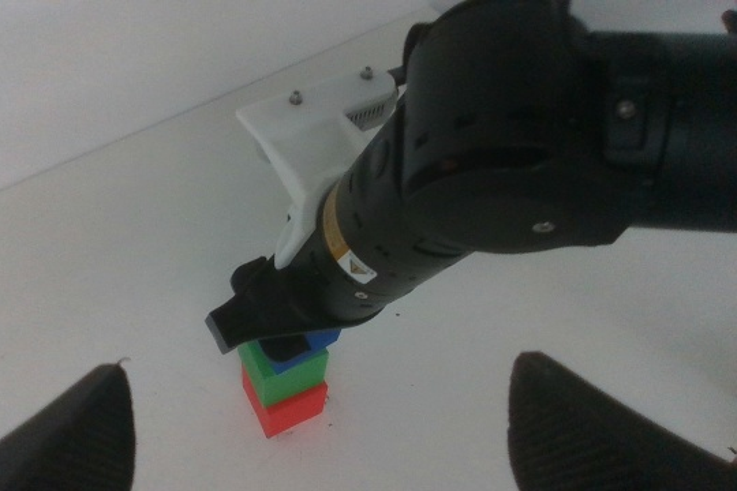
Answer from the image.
- forward end effector travel left to the red cube at 287,405: 10.9 inches
- gripper line-up move for the red cube at 287,405: left: 0.5 inches and down: 8.1 inches
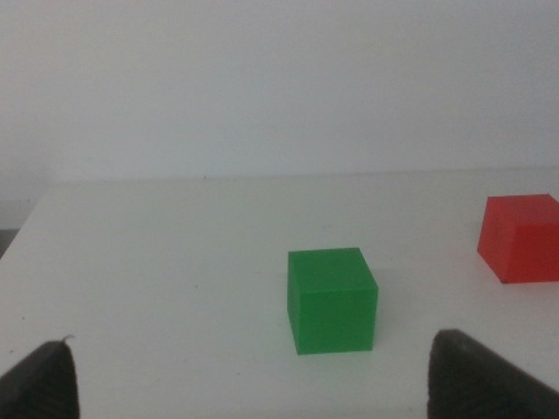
- forward end effector travel left to the red cube at 527,239: 11.4 inches
